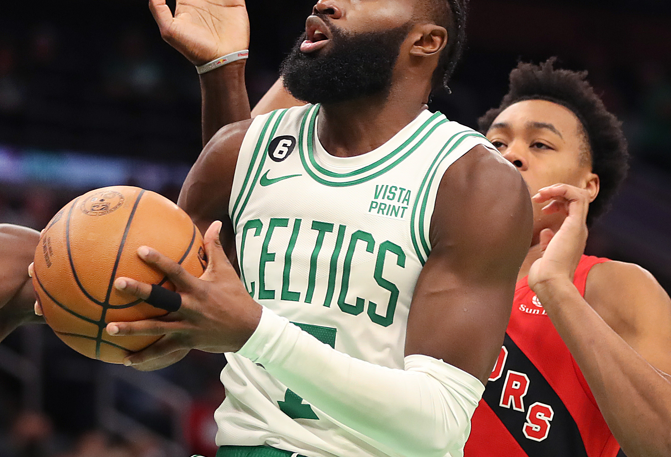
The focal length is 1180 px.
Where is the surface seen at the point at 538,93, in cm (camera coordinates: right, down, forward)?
(87, -58, 512)

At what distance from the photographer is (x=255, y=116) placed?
4.16 meters

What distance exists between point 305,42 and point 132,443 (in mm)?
7210

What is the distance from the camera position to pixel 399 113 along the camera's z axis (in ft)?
12.5

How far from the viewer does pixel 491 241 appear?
3.37 metres

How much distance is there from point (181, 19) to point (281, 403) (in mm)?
1709

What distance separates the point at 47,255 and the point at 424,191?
1.12 metres

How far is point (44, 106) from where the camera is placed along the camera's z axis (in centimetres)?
1309

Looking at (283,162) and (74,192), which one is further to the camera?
(74,192)

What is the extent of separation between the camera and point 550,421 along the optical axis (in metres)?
4.41

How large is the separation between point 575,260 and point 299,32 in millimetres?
11178

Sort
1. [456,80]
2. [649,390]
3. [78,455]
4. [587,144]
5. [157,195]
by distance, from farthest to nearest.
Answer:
[456,80] > [78,455] > [587,144] > [649,390] > [157,195]

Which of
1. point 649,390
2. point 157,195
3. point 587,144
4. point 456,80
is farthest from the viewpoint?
point 456,80

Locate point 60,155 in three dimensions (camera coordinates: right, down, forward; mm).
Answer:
(-2929, -781, 12451)

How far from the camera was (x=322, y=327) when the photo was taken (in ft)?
11.3

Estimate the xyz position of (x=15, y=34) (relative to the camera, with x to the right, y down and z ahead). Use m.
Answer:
(-3.97, -2.41, 14.42)

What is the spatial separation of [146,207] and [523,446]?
1960mm

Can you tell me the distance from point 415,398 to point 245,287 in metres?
0.62

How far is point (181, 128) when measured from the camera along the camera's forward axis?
1360 cm

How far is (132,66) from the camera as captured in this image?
46.9 ft

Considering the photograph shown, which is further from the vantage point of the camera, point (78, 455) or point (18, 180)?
point (18, 180)

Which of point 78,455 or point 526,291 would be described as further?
point 78,455

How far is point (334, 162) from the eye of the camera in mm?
3670
